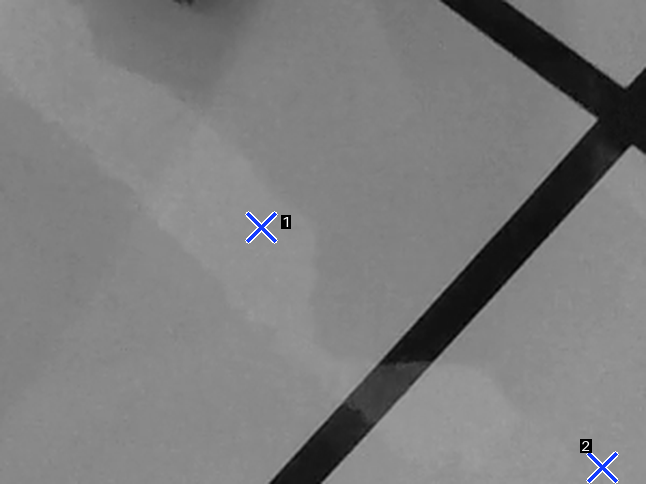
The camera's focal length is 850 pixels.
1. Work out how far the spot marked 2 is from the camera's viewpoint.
8.9 cm.
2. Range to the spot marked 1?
9.4 cm.
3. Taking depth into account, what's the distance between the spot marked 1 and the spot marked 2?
4.1 cm.
